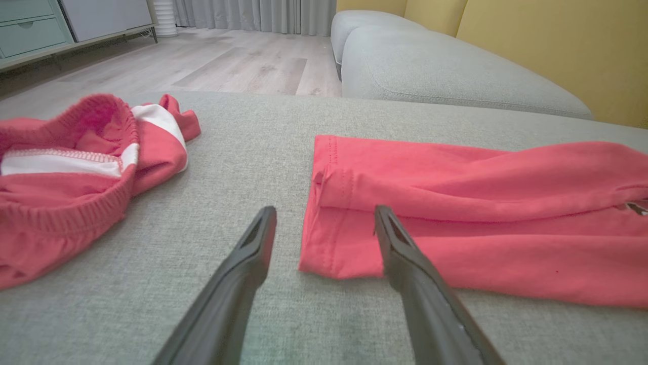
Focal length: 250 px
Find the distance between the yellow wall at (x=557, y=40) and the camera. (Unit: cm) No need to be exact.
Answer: 72 cm.
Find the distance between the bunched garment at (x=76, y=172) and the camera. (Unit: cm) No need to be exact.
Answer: 15 cm.
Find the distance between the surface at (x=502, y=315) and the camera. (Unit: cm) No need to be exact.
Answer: 12 cm.
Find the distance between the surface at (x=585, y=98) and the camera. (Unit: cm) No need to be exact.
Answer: 62 cm.
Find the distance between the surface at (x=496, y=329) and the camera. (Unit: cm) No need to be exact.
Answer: 12 cm.
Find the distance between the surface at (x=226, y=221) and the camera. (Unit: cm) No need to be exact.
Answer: 16 cm.
